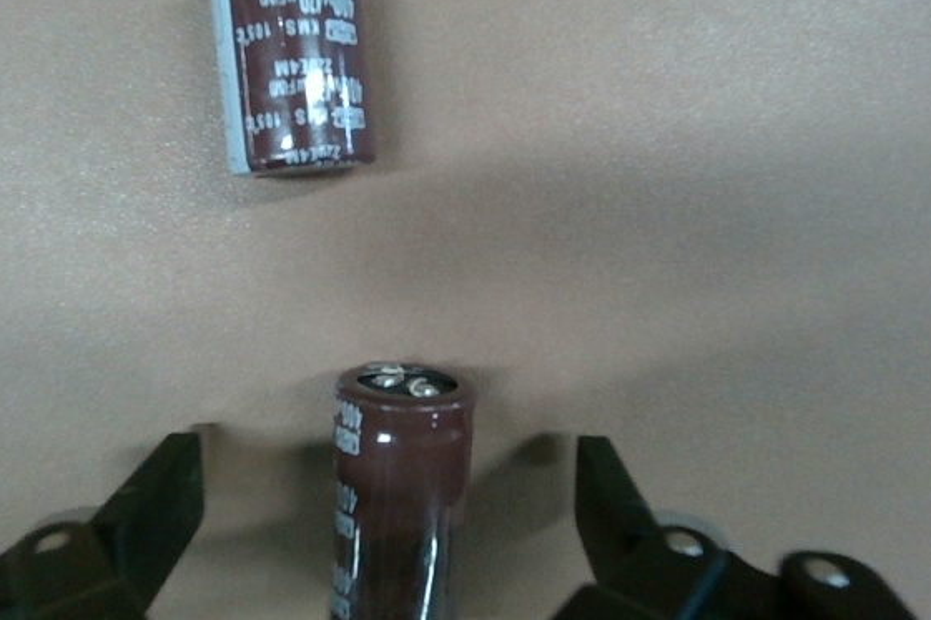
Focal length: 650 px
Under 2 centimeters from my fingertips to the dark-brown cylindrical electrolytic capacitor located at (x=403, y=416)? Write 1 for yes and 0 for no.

0

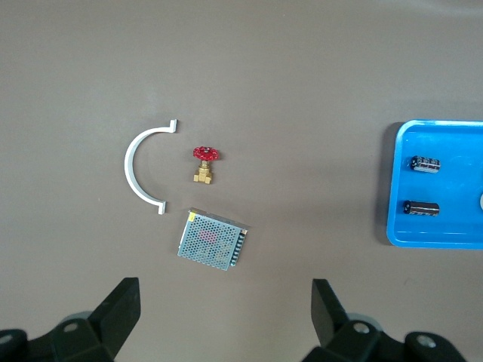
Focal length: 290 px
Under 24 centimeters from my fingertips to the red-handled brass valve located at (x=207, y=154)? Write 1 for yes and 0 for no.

0

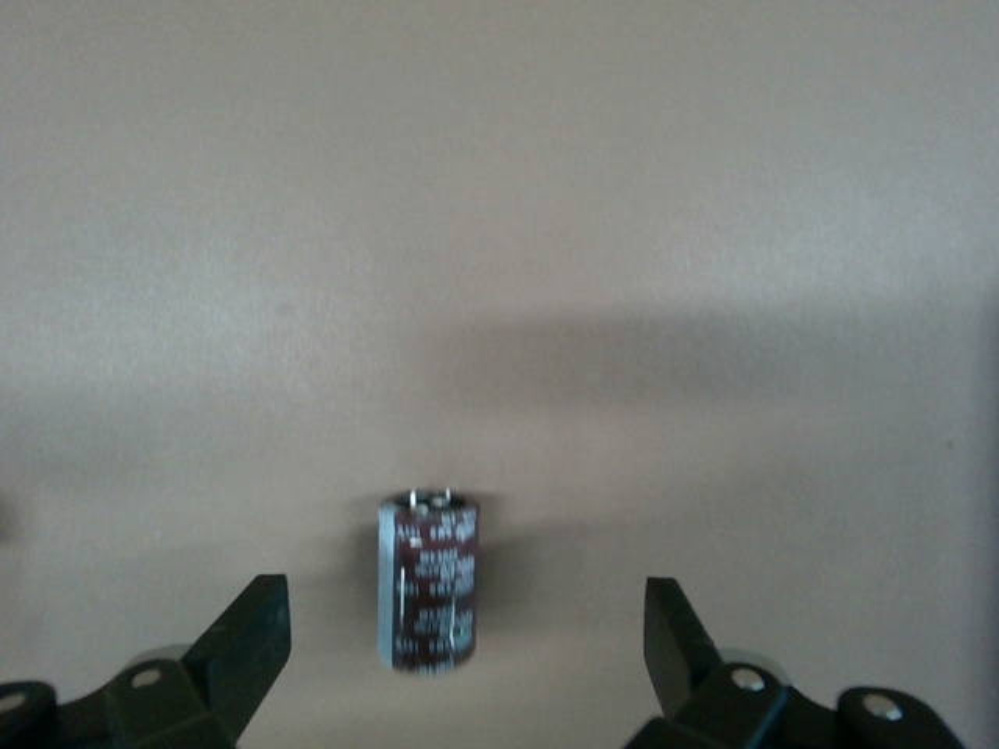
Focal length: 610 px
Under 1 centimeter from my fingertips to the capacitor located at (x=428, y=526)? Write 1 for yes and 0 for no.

0

